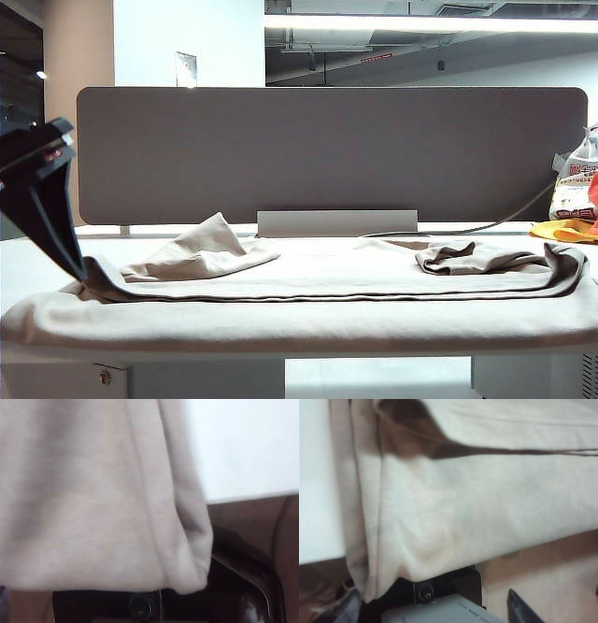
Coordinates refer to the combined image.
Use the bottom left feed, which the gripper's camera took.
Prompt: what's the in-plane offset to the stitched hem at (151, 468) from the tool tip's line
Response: Right: 0.006 meters; up: 0.015 meters

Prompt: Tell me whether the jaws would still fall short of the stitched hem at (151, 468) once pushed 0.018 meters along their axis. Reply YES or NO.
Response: YES

